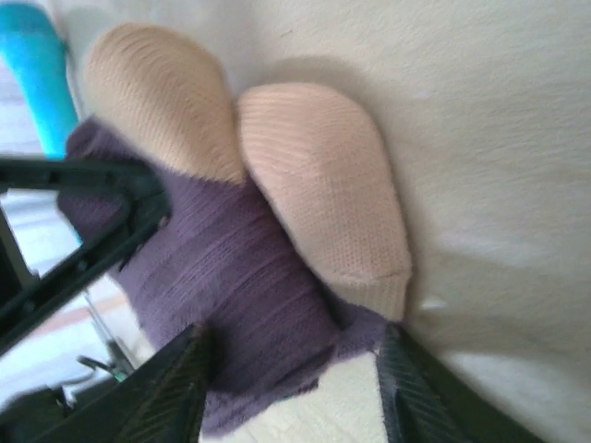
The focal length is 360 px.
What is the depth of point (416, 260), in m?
0.085
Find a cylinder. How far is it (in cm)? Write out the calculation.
Position in the image: (37, 65)
Opposite edges: (19, 85), (66, 64)
Size in pixels = sqrt((66 - 19)**2 + (85 - 64)**2) = 51 px
Physical size ~ 4.0 cm
Depth = focal length * physical size / size in pixels = 360 * 4.0 / 51 = 28.2 cm
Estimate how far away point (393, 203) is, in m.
0.083
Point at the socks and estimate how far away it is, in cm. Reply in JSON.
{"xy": [241, 268], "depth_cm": 9.2}
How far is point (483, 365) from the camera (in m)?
0.078
